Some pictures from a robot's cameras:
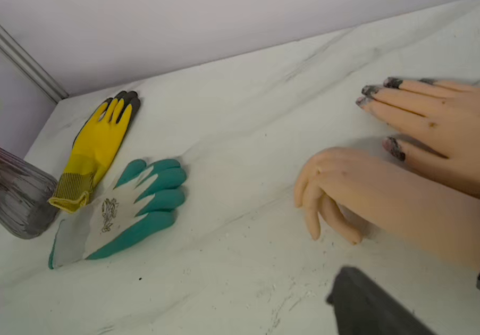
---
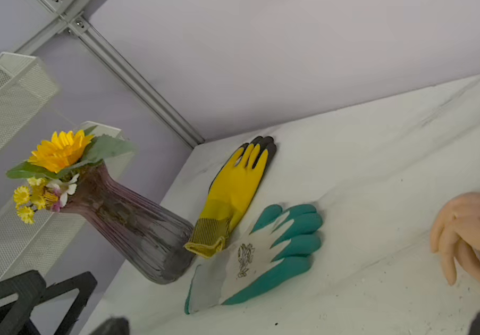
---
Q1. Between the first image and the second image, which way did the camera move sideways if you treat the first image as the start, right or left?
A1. Left.

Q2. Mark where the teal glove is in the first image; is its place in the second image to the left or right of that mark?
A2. Right.

